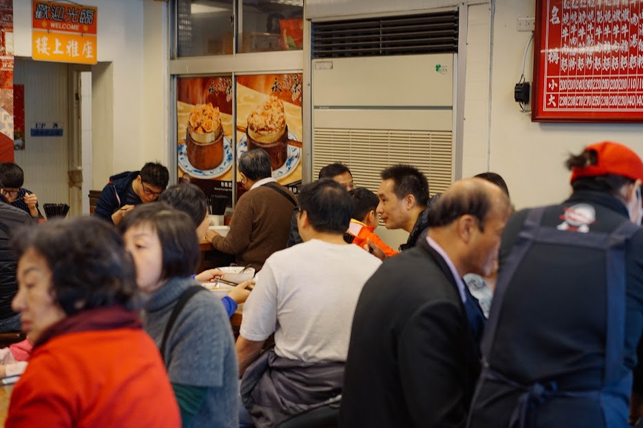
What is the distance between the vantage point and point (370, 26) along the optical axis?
5921 mm

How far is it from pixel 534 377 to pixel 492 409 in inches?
5.6

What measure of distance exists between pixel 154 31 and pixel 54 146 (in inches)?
86.2

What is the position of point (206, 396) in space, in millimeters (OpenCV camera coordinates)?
(-313, 497, 2069)

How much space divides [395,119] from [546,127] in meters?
1.21

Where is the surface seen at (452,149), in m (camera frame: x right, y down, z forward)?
(0.96, -0.47, 5.54)

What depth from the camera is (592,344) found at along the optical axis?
1.94m

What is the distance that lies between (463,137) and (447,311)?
3.66 meters

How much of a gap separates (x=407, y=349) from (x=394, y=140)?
4.02m

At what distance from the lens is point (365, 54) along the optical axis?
235 inches

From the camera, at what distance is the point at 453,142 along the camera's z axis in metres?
5.53

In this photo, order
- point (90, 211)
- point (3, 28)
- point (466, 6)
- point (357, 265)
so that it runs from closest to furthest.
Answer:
point (357, 265) → point (466, 6) → point (3, 28) → point (90, 211)

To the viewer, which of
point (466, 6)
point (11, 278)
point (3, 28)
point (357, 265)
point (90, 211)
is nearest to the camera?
point (357, 265)

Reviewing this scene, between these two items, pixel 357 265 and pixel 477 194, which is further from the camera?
pixel 357 265

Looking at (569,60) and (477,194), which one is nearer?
(477,194)

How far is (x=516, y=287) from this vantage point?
6.64 ft

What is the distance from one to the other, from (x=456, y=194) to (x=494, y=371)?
50 cm

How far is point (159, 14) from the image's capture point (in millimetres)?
7379

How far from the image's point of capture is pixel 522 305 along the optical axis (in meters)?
2.00

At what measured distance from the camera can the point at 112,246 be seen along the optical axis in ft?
5.04

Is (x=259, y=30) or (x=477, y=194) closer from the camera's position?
(x=477, y=194)

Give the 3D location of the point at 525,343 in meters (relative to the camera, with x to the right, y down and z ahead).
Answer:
(0.54, 0.34, 1.99)

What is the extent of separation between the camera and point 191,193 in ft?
10.8
